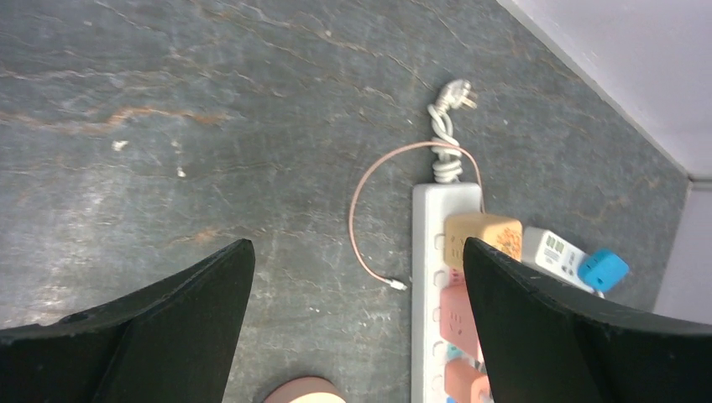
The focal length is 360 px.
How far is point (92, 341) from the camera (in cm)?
6.0
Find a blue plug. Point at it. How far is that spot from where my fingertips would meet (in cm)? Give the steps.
Where the fingertips would meet: pixel (356, 248), depth ≈ 14.9 cm
Blue plug: pixel (604, 268), depth ≈ 50.5 cm
Forward = object depth − fingertip depth = 50.5 − 14.9 = 35.6 cm
Right of the fingertips ≈ 34.2 cm
Down from the fingertips ≈ 7.3 cm
Straight-line distance = √(forward² + right² + down²) = √(35.6² + 34.2² + 7.3²) = 49.9 cm
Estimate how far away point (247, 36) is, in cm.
31.2
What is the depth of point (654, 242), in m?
0.681
